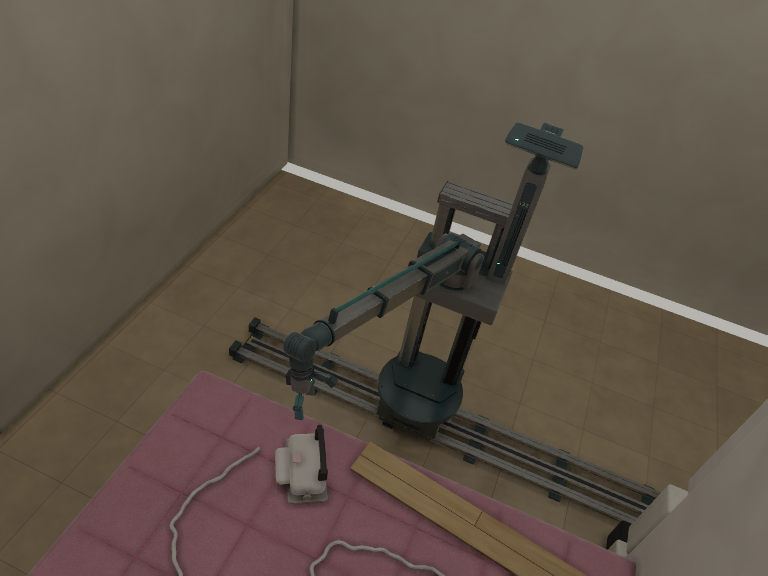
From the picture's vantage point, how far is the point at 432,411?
9.822ft

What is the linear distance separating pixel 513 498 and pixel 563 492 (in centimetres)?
25.0

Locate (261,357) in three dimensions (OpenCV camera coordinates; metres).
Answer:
(-0.667, 0.378, 3.334)

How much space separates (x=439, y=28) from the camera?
3698 mm

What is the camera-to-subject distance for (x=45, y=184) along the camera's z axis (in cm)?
255.2

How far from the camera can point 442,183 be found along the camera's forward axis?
436.2 centimetres

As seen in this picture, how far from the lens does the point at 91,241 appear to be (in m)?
2.953

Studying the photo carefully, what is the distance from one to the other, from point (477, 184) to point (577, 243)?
803 mm

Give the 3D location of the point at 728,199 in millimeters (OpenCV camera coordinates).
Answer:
(2059, -529, 3662)

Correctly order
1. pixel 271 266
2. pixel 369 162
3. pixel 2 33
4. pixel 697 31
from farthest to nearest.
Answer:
1. pixel 369 162
2. pixel 271 266
3. pixel 697 31
4. pixel 2 33

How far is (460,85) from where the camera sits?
152.22 inches

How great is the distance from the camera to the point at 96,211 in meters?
2.908

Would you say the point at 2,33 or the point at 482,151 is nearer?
the point at 2,33

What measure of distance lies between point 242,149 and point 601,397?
8.898ft

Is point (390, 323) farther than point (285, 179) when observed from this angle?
No

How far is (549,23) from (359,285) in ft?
6.189

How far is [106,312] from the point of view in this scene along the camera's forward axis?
3276 millimetres

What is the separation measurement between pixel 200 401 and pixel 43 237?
111.0 cm

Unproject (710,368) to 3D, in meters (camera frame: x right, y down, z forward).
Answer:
(2.033, 0.501, 3.814)

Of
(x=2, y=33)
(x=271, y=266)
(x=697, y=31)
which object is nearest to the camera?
(x=2, y=33)

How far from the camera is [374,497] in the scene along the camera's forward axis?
80.80 inches

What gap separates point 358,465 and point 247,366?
139.2 cm

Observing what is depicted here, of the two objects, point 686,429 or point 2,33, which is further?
point 686,429
